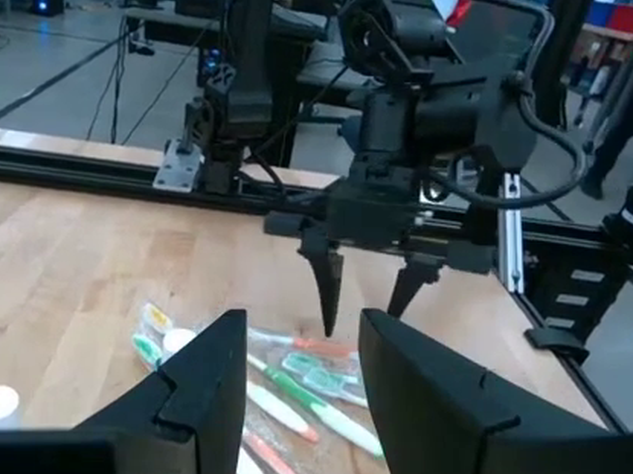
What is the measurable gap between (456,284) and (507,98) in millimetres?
297

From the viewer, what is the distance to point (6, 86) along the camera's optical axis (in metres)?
3.35

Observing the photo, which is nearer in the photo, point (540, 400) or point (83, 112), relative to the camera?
point (540, 400)

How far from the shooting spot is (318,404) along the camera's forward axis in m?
0.39

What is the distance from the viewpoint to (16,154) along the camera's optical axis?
2.057 ft

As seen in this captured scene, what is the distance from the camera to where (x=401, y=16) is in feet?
1.30

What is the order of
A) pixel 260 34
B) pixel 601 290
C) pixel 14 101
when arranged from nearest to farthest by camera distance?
pixel 260 34 < pixel 601 290 < pixel 14 101

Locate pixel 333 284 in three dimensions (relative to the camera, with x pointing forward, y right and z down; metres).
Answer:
(0.418, 0.012, 0.039)

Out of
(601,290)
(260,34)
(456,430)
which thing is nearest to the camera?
(456,430)

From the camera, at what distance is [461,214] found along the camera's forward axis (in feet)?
2.42

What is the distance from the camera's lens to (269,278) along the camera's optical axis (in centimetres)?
53.2

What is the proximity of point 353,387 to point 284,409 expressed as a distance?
0.07 metres

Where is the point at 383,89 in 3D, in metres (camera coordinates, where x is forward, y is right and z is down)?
(0.403, 0.052, -0.118)

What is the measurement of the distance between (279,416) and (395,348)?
1.027 ft

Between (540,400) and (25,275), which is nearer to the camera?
(540,400)

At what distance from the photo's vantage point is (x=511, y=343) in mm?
526

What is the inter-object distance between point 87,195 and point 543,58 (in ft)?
1.86

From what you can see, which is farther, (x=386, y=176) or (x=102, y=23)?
(x=102, y=23)

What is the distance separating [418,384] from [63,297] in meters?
0.43

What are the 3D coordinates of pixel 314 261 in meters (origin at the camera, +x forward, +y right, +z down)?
(0.414, -0.003, 0.020)

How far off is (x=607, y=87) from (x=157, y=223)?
5.07 metres

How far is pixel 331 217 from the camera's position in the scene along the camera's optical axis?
37.7 cm

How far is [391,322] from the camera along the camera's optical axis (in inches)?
3.94
